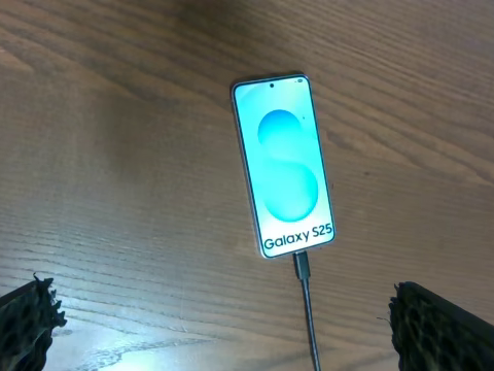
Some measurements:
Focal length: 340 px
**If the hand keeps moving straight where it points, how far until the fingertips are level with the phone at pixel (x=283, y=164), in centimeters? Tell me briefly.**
Around 18.6 cm forward.

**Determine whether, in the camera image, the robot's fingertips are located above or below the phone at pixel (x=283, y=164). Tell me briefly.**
In the camera image, the robot's fingertips are below the phone at pixel (x=283, y=164).

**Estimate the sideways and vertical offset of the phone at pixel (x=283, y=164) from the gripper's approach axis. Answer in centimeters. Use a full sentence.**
The gripper should go 5.6 cm to the right and 3.4 cm down.

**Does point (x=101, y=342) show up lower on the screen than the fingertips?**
Yes.

